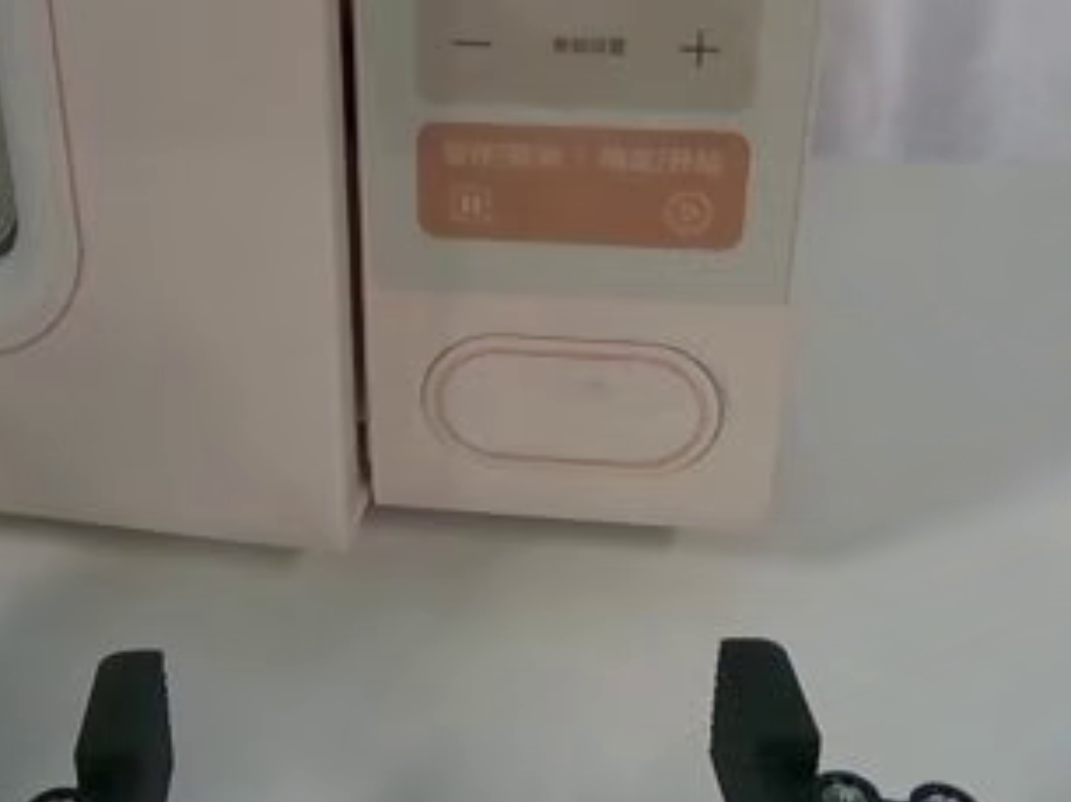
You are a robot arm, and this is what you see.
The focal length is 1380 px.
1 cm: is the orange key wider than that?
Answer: Yes.
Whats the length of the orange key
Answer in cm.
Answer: Looks like 5.9 cm.
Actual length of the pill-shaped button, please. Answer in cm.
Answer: About 5.7 cm.
